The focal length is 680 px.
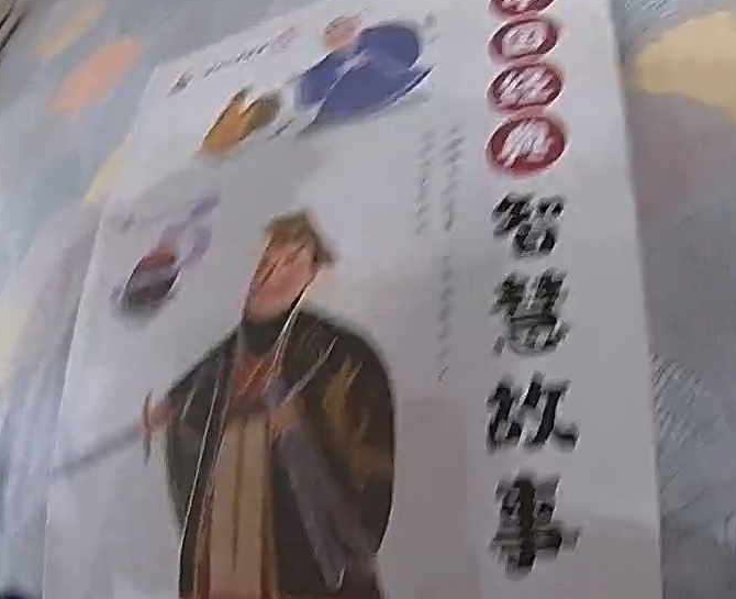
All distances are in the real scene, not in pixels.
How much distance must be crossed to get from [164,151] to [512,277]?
0.140m

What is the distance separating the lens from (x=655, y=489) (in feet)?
0.363

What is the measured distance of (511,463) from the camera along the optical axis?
125 millimetres

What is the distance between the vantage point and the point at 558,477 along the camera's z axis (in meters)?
0.120

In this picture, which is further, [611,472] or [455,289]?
[455,289]

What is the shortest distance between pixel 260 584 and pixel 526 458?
2.59 inches

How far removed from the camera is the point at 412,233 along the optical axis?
0.521ft

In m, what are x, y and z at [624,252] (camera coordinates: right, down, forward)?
(0.052, -0.011, 0.133)

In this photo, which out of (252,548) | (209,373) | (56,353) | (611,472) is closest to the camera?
(611,472)

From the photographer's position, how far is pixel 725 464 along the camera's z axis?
4.21 inches

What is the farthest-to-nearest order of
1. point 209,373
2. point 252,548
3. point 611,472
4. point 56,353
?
1. point 56,353
2. point 209,373
3. point 252,548
4. point 611,472

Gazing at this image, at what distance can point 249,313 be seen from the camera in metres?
0.172

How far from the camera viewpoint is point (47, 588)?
6.85 inches

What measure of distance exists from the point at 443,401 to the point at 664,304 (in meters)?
0.049

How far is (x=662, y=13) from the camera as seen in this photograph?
158 mm

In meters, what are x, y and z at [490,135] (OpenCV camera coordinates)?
(0.028, -0.041, 0.162)

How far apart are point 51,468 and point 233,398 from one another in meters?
0.076

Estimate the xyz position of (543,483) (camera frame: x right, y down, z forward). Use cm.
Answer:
(3.3, 3.4, 12.1)

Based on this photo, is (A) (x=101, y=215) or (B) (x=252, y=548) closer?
(B) (x=252, y=548)

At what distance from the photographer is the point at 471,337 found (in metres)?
0.141

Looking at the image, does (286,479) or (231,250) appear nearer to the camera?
(286,479)

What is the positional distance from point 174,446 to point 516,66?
0.130 m

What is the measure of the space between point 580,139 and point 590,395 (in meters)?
0.063
